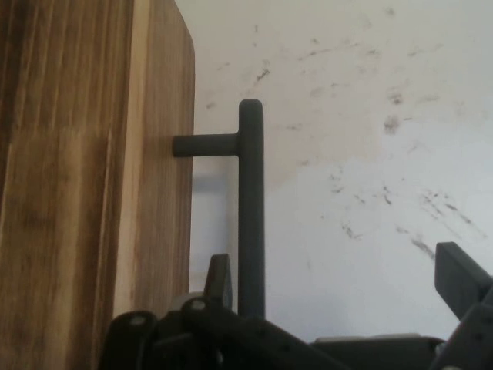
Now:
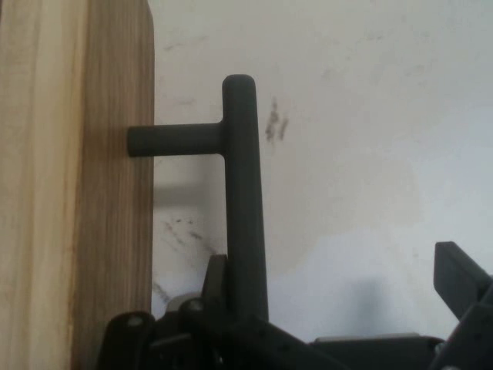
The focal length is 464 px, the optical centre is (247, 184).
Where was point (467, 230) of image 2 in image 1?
out of view
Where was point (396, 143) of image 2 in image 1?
out of view
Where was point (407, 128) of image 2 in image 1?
out of view
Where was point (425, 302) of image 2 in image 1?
out of view
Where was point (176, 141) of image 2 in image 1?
moved
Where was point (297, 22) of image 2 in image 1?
out of view
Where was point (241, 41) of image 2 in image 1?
[476, 46]
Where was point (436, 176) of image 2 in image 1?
out of view
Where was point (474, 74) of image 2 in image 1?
out of view
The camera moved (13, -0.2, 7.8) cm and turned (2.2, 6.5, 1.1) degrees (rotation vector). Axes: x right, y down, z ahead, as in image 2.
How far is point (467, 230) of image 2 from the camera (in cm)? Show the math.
Same point in image 1: out of view, so can't triangulate
Estimated depth ~ 25.1 cm
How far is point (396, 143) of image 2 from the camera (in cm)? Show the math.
Same point in image 1: out of view, so can't triangulate
Estimated depth ~ 26.6 cm
